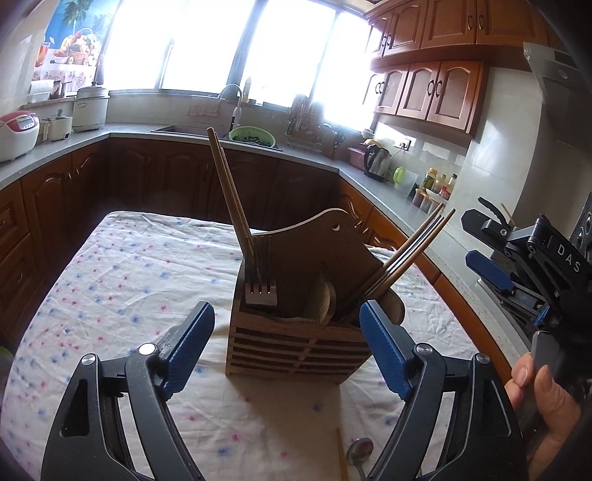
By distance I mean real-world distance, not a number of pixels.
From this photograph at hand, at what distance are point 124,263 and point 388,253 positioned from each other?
59.3cm

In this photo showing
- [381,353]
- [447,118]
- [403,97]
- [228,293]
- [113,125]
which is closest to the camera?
[381,353]

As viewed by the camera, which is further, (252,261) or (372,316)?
(252,261)

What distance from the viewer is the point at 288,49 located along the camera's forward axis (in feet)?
4.62

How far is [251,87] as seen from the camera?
4.716 ft

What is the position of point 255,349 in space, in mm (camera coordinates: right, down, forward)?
(-26, 94, 185)

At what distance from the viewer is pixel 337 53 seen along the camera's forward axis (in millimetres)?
1457

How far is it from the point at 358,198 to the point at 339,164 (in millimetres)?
500

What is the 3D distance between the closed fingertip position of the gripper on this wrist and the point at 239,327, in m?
0.06

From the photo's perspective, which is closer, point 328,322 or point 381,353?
point 381,353

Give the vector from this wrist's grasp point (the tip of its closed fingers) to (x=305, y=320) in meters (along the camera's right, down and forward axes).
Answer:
(0.016, 0.025, 0.037)

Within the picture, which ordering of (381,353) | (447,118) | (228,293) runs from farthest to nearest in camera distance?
(447,118) → (228,293) → (381,353)

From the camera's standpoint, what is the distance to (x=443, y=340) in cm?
33.1

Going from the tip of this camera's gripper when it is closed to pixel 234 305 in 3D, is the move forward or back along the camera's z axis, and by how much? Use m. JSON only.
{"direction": "forward", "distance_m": 0.026}

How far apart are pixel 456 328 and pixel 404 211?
60.6 cm

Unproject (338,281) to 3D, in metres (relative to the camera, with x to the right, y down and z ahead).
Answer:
(0.053, 0.038, 0.219)

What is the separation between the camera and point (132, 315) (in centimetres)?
23.2

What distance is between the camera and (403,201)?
1047 mm

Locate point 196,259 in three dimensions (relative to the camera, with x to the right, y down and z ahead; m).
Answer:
(-0.148, 0.029, 0.362)

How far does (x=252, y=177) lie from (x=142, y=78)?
4.896 ft

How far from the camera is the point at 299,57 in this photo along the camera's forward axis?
4.787 ft

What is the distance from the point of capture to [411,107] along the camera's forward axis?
40.21 inches

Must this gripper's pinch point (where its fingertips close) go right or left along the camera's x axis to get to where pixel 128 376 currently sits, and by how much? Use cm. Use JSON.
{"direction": "left", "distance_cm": 5.1}

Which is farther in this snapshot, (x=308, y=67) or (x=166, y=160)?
(x=308, y=67)

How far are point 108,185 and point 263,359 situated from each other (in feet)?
4.82

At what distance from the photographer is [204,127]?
149.2cm

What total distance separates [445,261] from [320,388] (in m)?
0.54
